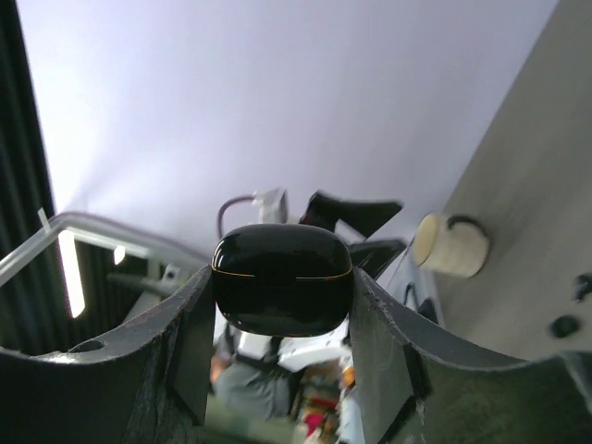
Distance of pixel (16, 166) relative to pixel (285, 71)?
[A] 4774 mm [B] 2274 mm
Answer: B
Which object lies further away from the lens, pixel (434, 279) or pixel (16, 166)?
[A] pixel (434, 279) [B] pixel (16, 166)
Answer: B
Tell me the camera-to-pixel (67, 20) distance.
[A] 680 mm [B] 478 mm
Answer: A
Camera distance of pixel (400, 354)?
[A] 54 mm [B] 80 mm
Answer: B
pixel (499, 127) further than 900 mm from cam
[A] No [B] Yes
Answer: A
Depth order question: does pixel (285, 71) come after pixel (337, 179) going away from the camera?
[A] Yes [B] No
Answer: B
